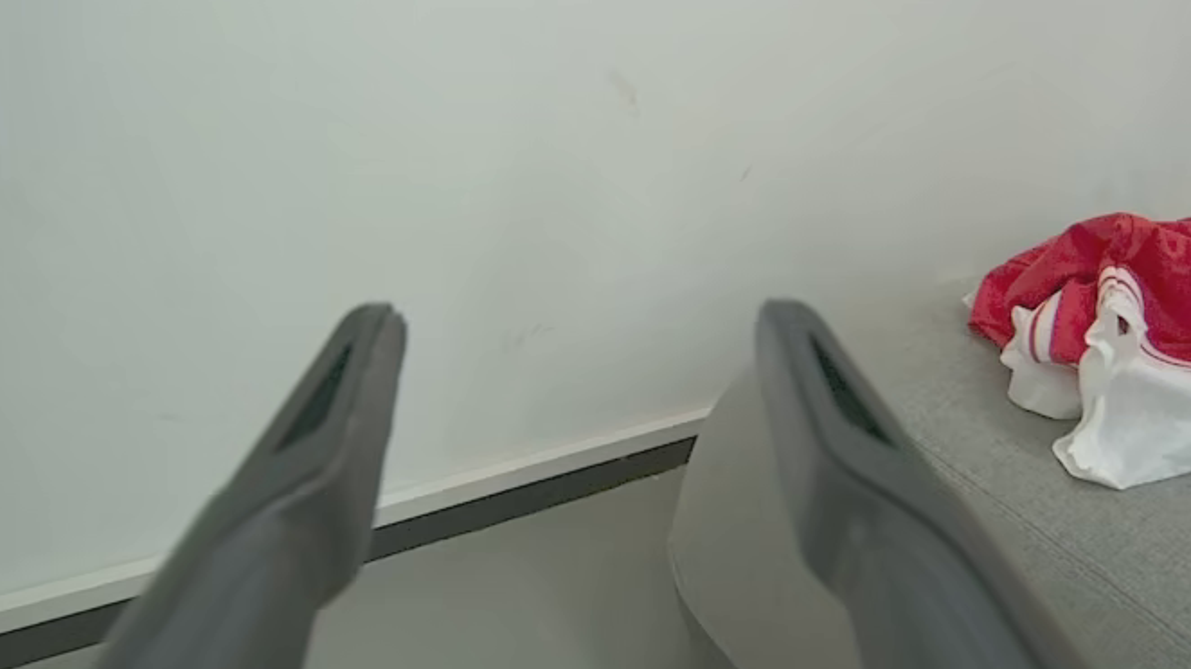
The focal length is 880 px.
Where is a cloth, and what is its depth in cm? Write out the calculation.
Pixel: (1137, 326)
Edges: (1138, 216), (1153, 480)
Size in pixels = sqrt((1153 - 1138)^2 + (480 - 216)^2) = 264 px
True size ≈ 14.7 cm
Distance from the camera = focal length * true size / size in pixels = 880 * 14.7 / 264 = 49.0 cm
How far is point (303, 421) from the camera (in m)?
0.085
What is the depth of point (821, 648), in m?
0.544
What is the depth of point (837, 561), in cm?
8.2
